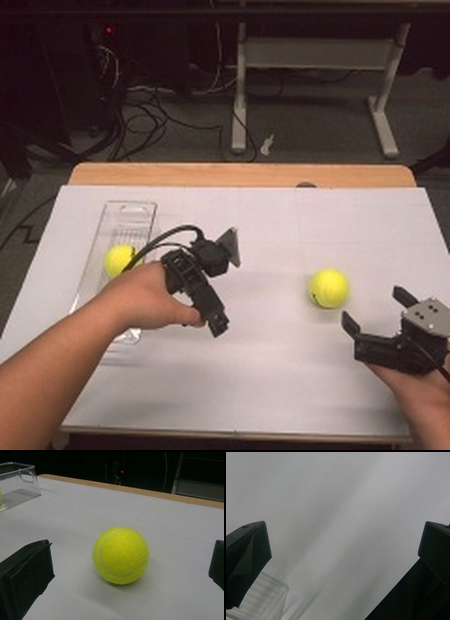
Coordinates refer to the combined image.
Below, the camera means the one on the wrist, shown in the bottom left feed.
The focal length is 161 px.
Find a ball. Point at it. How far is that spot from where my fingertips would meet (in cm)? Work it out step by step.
Where the fingertips would meet: pixel (130, 550), depth ≈ 11.2 cm
Ball: pixel (121, 555), depth ≈ 15.9 cm
Ahead = object depth - fingertip depth = 15.9 - 11.2 = 4.7 cm
Right of the fingertips ≈ -0.5 cm
Down from the fingertips ≈ 0.9 cm
Distance = √(ahead² + right² + down²) = √(4.7² + (-0.5)² + 0.9²) = 4.8 cm
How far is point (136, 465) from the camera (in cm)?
165.6
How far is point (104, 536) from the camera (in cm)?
17.5
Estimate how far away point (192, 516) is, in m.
0.340
